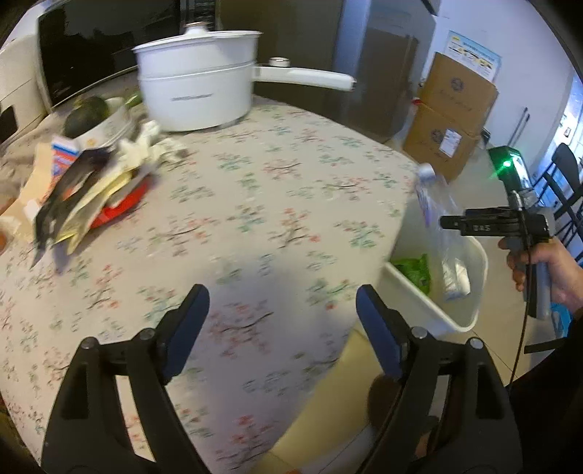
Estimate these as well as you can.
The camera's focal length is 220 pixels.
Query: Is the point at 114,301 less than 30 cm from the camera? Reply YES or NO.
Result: YES.
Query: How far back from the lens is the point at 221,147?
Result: Maybe 32.4 cm.
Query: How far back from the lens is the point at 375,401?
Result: Around 34.7 cm.
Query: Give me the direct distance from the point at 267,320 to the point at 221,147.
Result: That's roughly 26.5 cm.
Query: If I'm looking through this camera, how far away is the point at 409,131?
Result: 95.7 cm.
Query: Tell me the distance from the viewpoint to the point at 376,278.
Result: It's roughly 21.3 cm from the lens.
